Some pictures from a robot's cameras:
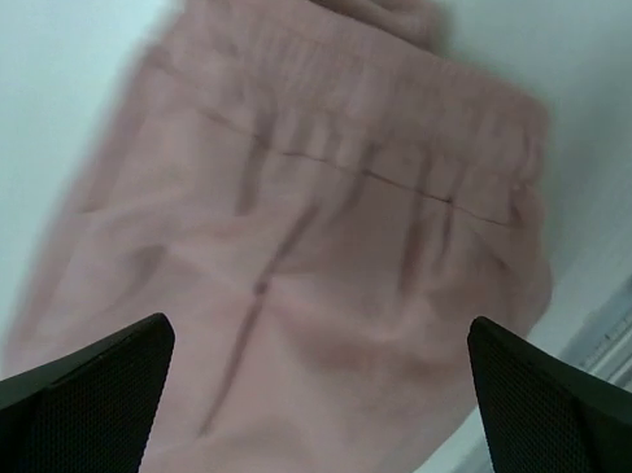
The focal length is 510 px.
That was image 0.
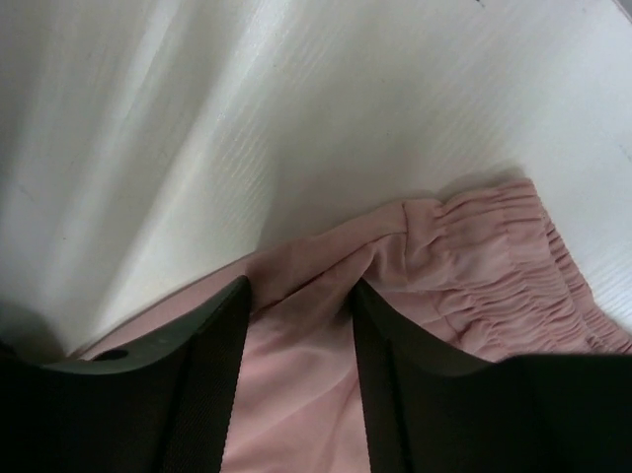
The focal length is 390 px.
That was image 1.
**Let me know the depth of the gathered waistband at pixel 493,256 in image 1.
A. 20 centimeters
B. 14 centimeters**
B

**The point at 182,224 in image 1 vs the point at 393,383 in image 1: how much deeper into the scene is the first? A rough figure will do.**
7 centimeters

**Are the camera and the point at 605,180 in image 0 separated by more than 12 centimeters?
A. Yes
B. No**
A

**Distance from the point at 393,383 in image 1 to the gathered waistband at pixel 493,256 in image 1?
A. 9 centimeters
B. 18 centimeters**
A

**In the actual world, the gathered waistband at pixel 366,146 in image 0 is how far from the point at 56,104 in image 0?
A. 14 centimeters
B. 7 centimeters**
A

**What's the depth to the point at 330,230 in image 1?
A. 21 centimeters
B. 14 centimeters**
B

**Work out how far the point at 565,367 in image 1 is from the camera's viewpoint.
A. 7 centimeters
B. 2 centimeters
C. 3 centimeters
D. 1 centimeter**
C

